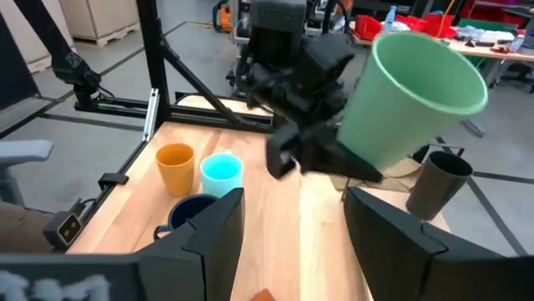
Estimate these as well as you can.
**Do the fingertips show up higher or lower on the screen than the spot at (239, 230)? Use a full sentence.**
The fingertips are higher in the picture.

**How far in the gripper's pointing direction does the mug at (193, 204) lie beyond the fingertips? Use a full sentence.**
The mug at (193, 204) lies ahead of the gripper tips, along the gripper axis, by 12.9in.

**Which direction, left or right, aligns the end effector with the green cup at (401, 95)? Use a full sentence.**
To line up with the green cup at (401, 95), the gripper must shift right.

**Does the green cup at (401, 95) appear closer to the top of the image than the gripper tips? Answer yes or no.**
Yes.

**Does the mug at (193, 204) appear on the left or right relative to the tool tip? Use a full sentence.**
Relative to the gripper, the mug at (193, 204) is on the left.

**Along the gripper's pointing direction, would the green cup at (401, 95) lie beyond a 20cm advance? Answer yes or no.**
No

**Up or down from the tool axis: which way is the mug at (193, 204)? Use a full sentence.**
In the tool frame, pointing straight at the mug at (193, 204) requires the gripper to move down.

